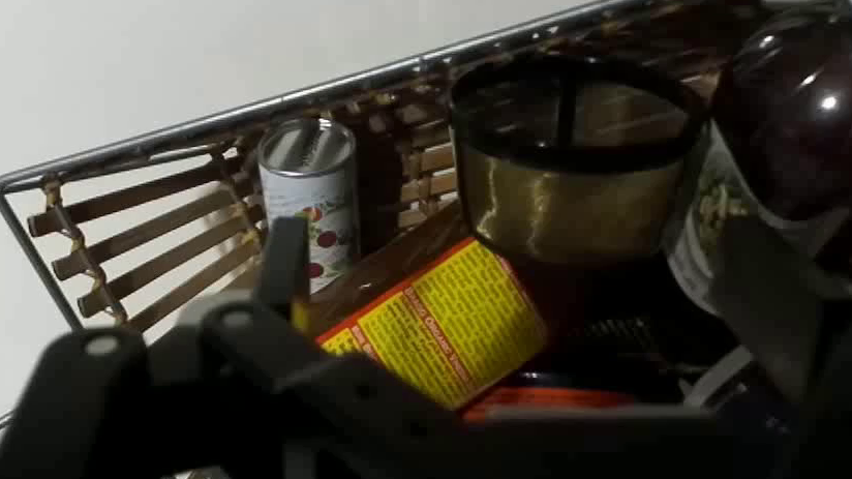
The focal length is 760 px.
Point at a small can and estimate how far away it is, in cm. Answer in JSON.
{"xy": [308, 199], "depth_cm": 29.1}
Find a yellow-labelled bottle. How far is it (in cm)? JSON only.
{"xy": [447, 323], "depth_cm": 27.9}
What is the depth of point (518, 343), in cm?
28.9
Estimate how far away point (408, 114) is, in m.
0.315
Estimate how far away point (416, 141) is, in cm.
31.9
